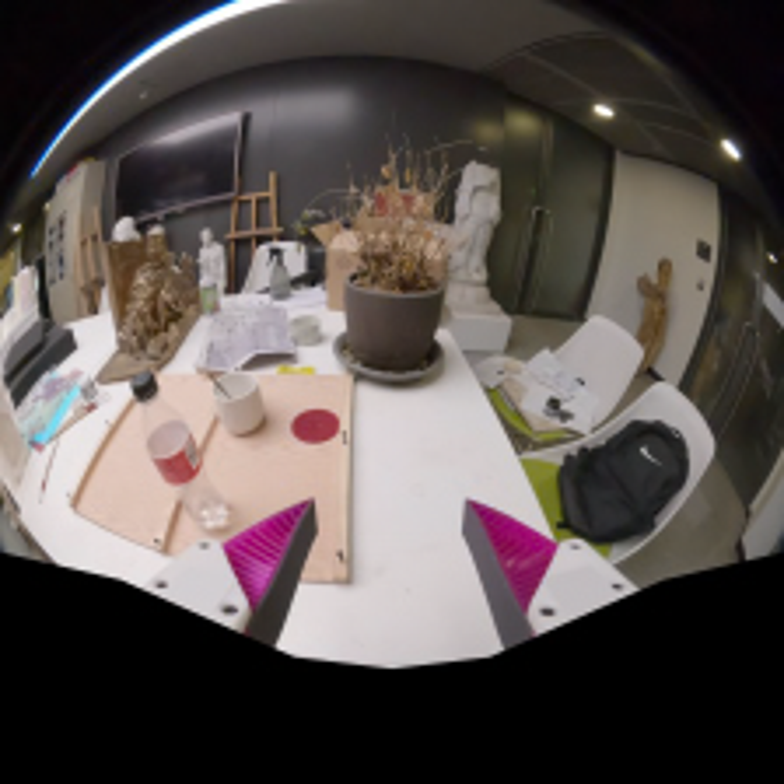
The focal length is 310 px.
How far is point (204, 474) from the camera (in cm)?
31.8
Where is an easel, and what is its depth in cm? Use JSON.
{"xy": [274, 229], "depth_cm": 211.9}
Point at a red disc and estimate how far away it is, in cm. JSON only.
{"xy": [316, 425], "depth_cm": 54.9}
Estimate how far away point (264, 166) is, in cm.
182.4
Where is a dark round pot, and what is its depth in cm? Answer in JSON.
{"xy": [386, 330], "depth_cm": 62.0}
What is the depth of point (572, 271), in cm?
304.1
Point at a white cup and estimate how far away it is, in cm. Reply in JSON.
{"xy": [239, 411], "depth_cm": 46.7}
